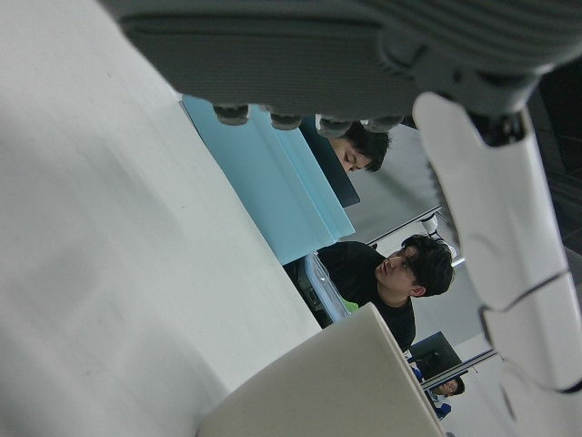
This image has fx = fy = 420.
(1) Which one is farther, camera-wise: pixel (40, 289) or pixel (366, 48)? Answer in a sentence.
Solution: Of the two, pixel (40, 289) and pixel (366, 48), the farther is pixel (40, 289).
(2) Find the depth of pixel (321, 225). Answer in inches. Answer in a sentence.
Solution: From the lens, pixel (321, 225) is about 23.8 inches away.
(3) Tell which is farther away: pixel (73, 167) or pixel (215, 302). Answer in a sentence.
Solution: Between pixel (73, 167) and pixel (215, 302), the object deeper in the scene is pixel (215, 302).
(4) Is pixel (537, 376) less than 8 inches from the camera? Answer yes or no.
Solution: yes
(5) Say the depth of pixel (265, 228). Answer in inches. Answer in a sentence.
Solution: Pixel (265, 228) sits 24.1 inches from the camera.
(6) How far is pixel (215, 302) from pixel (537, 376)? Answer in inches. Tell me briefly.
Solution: Straight-line distance, pixel (215, 302) to pixel (537, 376): 10.2 inches.
